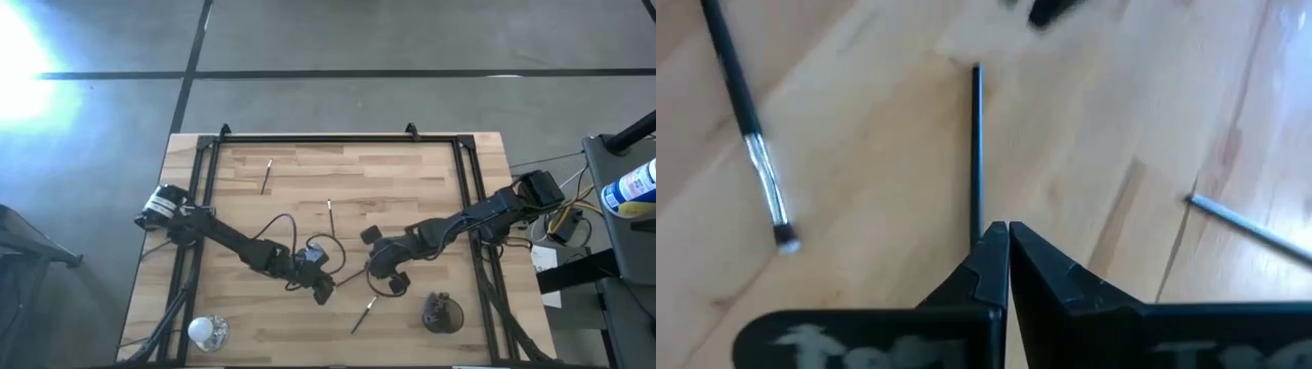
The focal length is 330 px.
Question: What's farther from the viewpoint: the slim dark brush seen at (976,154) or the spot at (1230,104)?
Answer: the spot at (1230,104)

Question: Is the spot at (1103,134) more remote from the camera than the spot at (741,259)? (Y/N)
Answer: Y

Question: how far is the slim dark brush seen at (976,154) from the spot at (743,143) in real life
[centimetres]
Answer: 10.8cm

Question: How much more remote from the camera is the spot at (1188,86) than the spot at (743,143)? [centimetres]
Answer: 7.2cm

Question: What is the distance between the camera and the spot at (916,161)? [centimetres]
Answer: 16.7cm

